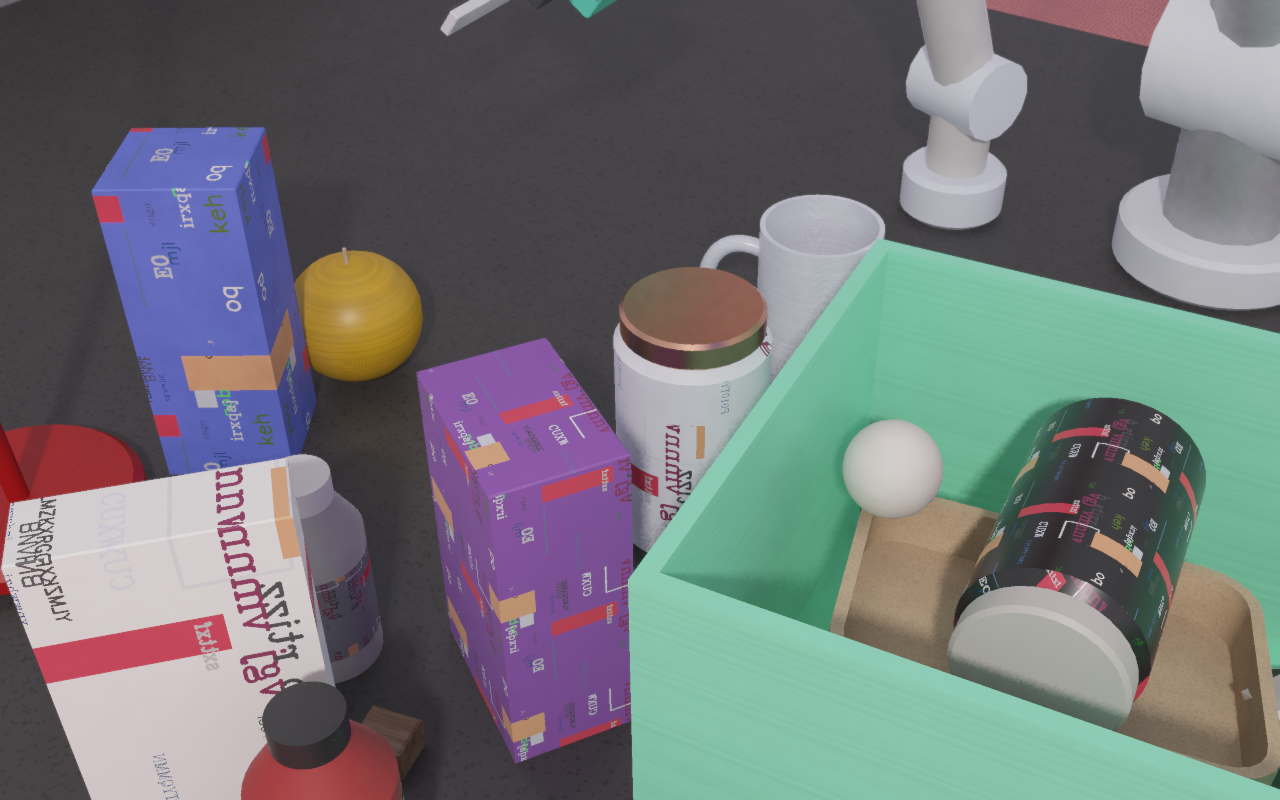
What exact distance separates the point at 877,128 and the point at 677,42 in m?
0.235

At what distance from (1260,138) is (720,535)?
0.515 meters

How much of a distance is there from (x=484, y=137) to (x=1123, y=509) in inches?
28.27

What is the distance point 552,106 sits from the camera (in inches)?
46.85

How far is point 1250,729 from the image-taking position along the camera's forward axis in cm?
55.4

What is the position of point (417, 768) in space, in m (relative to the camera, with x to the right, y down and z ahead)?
(-0.101, 0.168, 0.650)

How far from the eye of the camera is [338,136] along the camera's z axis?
1.151m

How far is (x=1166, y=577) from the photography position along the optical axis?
0.547 meters

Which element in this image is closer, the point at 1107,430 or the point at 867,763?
the point at 867,763

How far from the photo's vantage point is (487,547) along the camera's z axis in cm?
58.0

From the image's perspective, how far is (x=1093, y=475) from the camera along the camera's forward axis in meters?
0.566

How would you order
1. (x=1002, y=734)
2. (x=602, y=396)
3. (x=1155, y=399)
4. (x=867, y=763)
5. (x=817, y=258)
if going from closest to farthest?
(x=1002, y=734), (x=867, y=763), (x=1155, y=399), (x=817, y=258), (x=602, y=396)

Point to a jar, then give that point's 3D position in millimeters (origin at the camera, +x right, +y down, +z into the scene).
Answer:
(1083,562), at (163, 60, 525)

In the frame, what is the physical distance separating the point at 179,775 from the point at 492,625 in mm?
139

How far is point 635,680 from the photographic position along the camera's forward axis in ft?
1.756

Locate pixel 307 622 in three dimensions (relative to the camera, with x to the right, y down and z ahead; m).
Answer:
(-0.127, 0.085, 0.547)

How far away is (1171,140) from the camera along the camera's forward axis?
3.703 feet

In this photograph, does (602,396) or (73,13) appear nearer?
(602,396)
